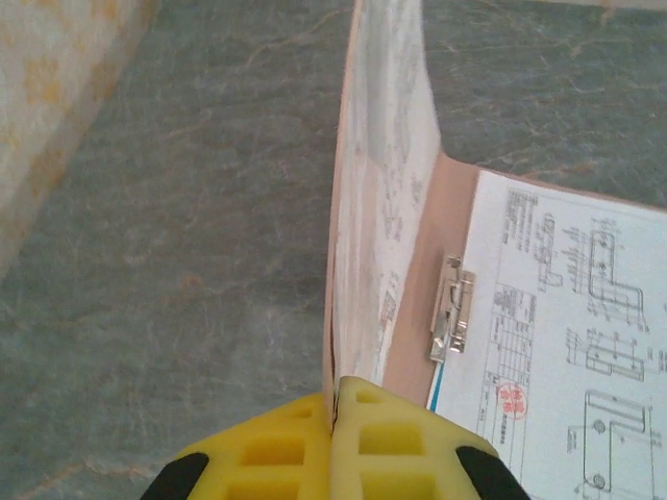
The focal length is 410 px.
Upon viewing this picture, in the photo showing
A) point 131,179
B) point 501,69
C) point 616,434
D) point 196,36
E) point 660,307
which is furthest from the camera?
point 196,36

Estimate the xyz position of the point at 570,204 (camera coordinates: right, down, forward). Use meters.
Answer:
(0.221, -0.042, 0.371)

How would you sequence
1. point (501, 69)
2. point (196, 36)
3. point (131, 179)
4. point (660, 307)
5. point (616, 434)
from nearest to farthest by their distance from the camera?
point (616, 434), point (660, 307), point (131, 179), point (501, 69), point (196, 36)

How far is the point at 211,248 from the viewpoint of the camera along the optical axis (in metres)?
0.37

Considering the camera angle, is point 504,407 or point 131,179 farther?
point 131,179

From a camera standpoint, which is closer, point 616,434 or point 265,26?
point 616,434

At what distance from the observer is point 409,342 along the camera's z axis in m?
0.32

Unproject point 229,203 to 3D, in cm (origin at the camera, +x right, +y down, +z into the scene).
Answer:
(-9.4, -4.5, 39.0)

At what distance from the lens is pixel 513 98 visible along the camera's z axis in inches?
16.96

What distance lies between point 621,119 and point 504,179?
0.15 m

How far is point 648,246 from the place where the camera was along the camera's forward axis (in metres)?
0.35

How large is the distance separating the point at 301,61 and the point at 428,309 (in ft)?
1.04

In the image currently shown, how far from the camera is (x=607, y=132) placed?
1.331ft

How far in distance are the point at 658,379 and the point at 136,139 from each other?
516 millimetres

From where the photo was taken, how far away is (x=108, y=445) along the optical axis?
0.30 meters

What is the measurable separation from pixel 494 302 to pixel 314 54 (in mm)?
340

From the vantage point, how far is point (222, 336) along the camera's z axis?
335mm

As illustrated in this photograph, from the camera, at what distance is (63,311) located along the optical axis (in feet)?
1.15

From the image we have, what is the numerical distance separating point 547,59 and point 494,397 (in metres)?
0.38

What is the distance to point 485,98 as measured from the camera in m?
0.43

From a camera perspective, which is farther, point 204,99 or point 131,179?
point 204,99

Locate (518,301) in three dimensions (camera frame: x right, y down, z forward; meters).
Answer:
(0.156, 0.041, 0.335)

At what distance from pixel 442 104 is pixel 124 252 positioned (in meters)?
0.35
